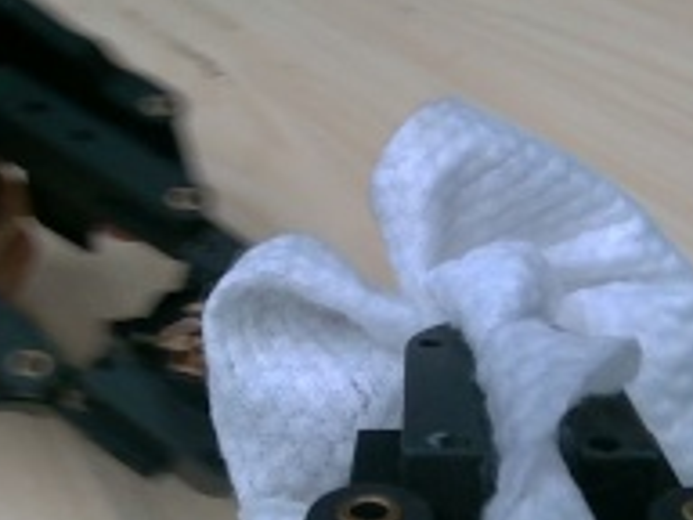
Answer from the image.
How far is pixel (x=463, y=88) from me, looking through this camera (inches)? Roughly 11.6 inches.
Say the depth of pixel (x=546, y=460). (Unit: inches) Roughly 3.0 inches.
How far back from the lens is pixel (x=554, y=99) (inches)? Roughly 11.0 inches.
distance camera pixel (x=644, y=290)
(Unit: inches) Roughly 4.1 inches.
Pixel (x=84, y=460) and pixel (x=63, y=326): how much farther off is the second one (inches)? Roughly 1.5 inches.
